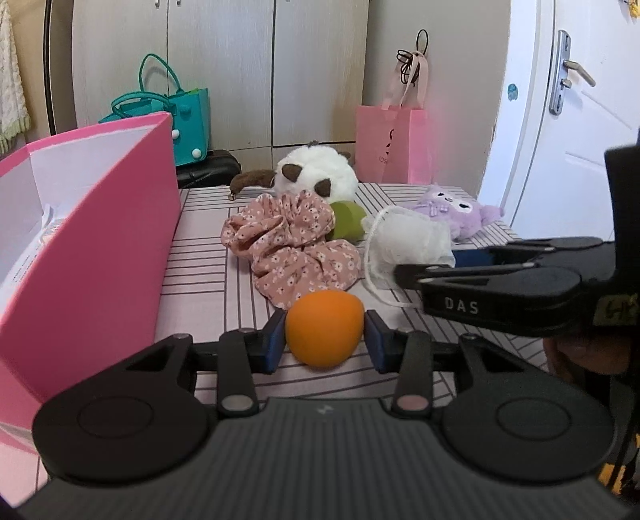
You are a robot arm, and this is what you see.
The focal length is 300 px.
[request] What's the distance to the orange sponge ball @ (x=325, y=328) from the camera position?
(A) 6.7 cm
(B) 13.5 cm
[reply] (B)
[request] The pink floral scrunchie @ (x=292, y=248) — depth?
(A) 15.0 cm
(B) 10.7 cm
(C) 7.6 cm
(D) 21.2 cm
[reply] (D)
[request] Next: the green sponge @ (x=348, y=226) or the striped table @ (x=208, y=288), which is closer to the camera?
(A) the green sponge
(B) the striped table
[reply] (B)
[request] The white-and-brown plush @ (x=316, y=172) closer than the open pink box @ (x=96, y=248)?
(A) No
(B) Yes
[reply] (A)
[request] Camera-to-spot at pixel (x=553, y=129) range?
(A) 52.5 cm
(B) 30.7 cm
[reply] (A)
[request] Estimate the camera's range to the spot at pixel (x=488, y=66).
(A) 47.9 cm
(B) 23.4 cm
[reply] (A)
